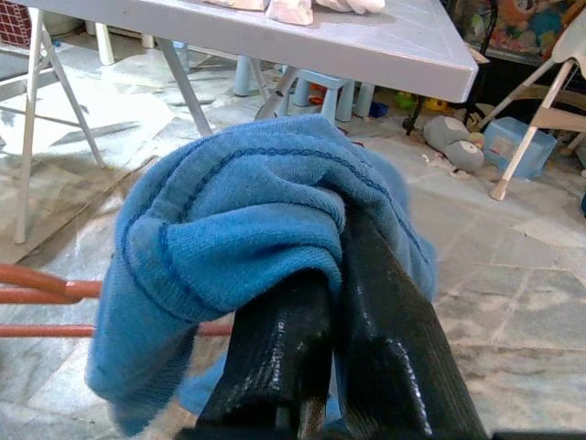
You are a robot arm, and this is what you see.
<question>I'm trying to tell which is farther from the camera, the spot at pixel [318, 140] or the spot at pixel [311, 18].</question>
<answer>spot at pixel [311, 18]</answer>
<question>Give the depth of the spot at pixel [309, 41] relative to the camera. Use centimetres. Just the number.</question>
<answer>46.1</answer>
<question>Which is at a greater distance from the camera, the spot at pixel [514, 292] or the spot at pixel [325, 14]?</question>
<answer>spot at pixel [514, 292]</answer>
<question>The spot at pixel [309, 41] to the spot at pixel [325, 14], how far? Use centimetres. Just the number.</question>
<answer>10.7</answer>
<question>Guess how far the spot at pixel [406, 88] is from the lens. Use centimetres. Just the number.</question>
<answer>47.3</answer>
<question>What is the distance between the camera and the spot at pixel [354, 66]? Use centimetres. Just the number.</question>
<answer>47.0</answer>
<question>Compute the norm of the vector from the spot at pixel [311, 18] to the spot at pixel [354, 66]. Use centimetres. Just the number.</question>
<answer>9.1</answer>
